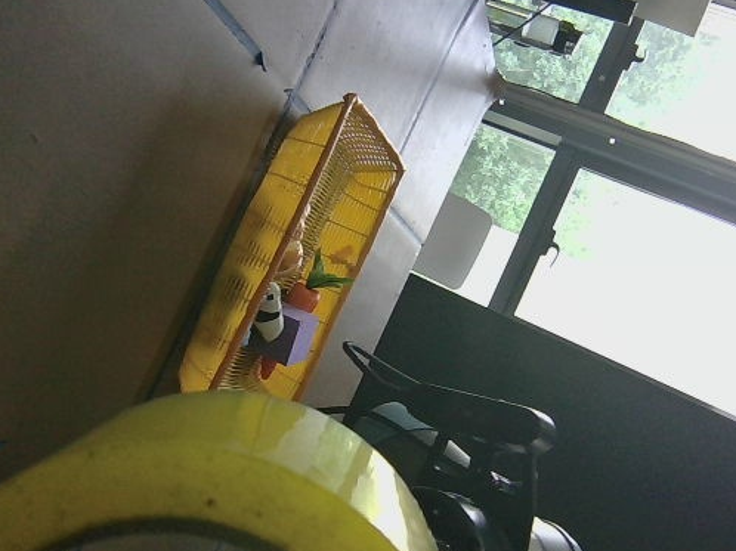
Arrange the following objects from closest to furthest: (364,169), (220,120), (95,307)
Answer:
(95,307), (220,120), (364,169)

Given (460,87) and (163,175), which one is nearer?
(163,175)

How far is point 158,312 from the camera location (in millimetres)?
685

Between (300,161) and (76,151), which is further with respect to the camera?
(300,161)

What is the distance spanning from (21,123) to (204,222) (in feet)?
0.85

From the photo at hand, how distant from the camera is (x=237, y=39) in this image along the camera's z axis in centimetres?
61.3

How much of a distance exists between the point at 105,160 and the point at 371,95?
1.576 feet

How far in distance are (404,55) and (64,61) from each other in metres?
0.61

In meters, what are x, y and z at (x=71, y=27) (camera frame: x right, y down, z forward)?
(-0.194, -0.163, 0.448)

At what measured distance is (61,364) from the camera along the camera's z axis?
581mm

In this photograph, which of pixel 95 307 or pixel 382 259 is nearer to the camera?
pixel 95 307

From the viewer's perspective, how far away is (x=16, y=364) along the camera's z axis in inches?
21.01

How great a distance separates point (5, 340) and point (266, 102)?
339 millimetres

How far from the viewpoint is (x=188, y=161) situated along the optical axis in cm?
62.4

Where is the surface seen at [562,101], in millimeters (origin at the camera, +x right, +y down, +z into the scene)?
(418, -376, 1477)

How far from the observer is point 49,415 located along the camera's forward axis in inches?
23.42

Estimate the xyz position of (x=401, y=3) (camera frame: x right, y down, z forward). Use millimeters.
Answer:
(44, -356, 897)

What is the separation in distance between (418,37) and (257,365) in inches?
20.69

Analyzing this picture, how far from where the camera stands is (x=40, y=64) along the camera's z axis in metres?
0.44

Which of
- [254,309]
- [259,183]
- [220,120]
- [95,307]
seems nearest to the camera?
[95,307]

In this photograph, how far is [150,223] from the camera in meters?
0.61

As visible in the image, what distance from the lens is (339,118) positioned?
2.372ft

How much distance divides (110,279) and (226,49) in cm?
22.6
